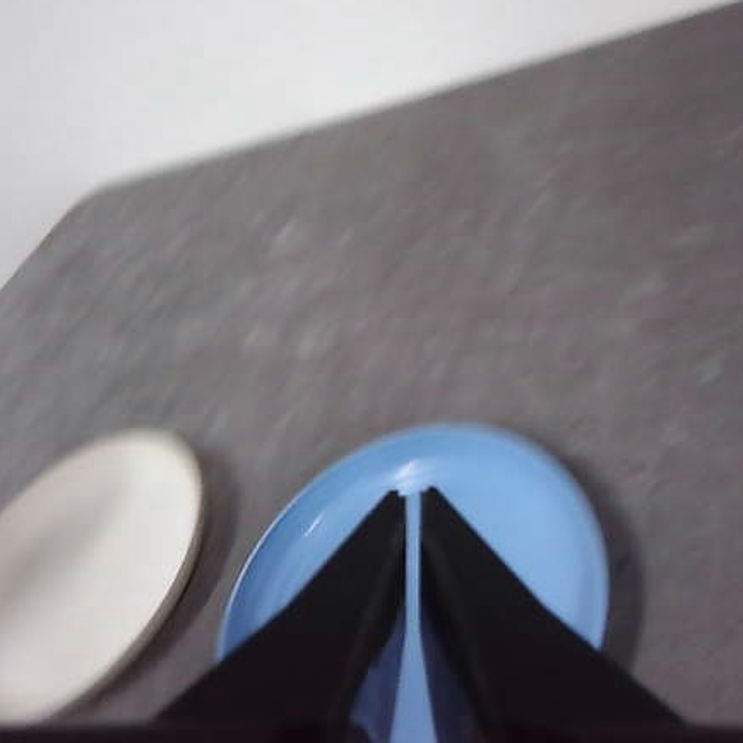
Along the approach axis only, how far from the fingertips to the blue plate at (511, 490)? Approximately 23.6 cm.
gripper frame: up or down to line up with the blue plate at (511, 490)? Down.
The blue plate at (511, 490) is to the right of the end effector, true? Yes.
